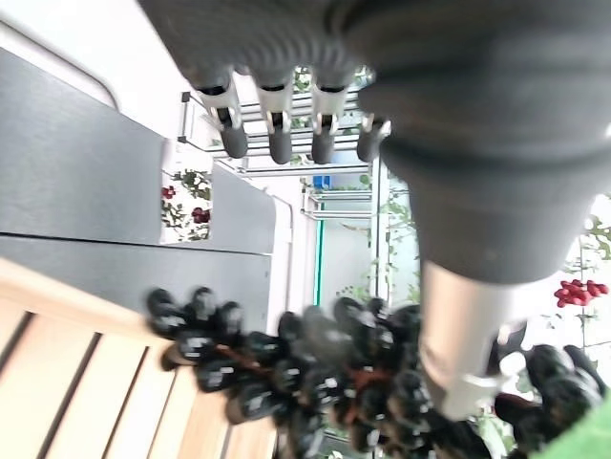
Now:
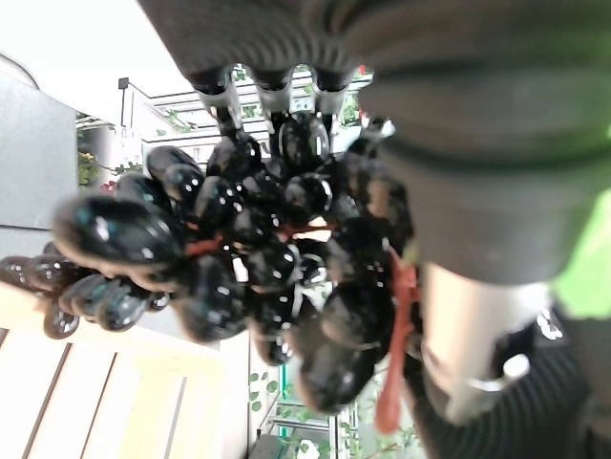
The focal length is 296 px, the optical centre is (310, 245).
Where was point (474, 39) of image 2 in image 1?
on the gripper
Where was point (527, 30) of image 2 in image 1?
on the gripper
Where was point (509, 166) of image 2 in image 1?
on the gripper
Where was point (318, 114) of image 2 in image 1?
on the gripper
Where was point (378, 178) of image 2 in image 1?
hidden
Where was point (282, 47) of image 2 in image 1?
on the gripper
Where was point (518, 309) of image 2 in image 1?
on the gripper
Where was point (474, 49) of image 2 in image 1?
on the gripper
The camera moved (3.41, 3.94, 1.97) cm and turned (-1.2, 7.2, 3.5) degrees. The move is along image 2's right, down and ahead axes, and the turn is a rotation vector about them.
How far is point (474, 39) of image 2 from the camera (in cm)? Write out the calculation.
Match in image 1: it moves with the camera, so can't triangulate
Depth by eye ≈ 4.7 cm
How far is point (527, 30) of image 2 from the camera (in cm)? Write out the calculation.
Match in image 1: it moves with the camera, so can't triangulate
Depth by eye ≈ 4.3 cm
